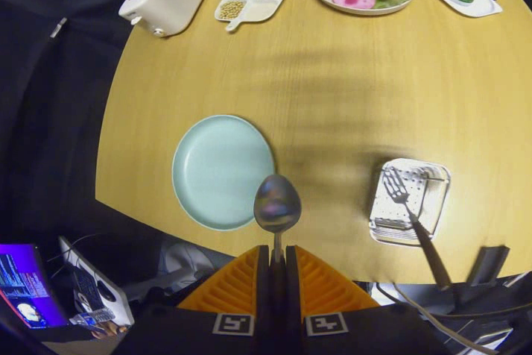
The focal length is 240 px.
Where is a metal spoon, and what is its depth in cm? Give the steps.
Location: (279, 210)
Endpoints: (253, 208), (292, 225)
Span in the image = √((292 − 253)² + (225 − 208)²) = 43 px
True span ≈ 2.7 cm
Distance from the camera = focal length × true span / span in the image = 240 × 2.7 / 43 = 15.1 cm
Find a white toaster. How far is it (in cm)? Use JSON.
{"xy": [159, 11], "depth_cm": 40.3}
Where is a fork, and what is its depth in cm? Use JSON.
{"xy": [391, 179], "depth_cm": 30.2}
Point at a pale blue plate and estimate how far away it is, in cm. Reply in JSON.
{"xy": [223, 164], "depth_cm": 40.6}
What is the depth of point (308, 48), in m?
0.38
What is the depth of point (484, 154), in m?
0.27
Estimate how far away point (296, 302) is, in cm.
7.8
